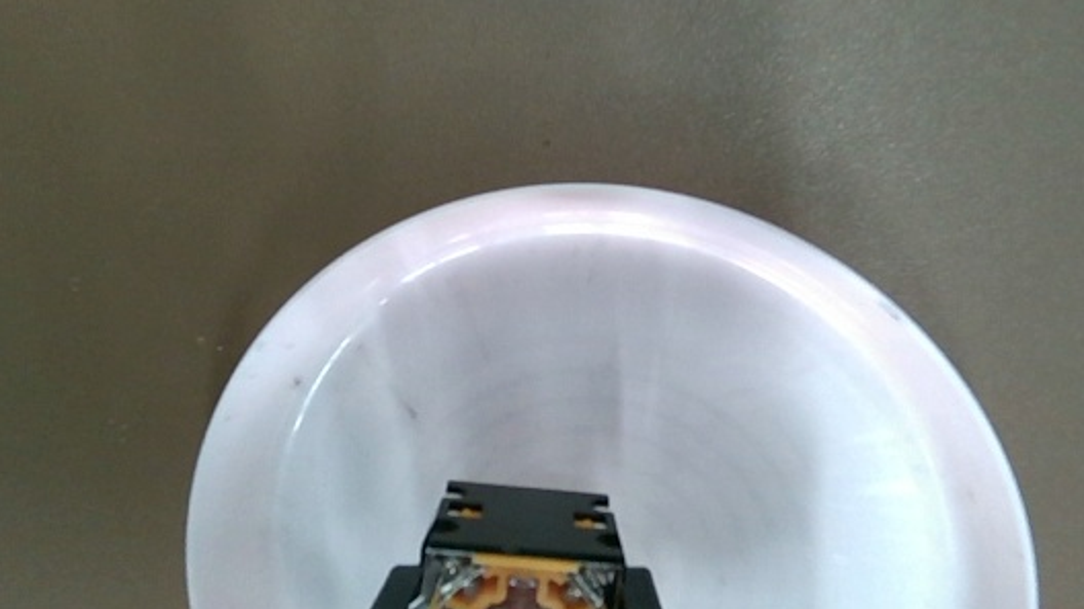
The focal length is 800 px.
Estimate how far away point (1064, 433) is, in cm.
17.1
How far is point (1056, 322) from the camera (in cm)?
16.7
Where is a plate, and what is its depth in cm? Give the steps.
Pixel: (653, 349)
Edge pixels: (211, 419), (1022, 504)
Span in the image = sqrt((1022 - 211)**2 + (504 - 419)**2) = 815 px
Physical span ~ 17.2 cm
Depth = focal length * physical span / span in the image = 800 * 17.2 / 815 = 16.9 cm
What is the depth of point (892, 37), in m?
0.162
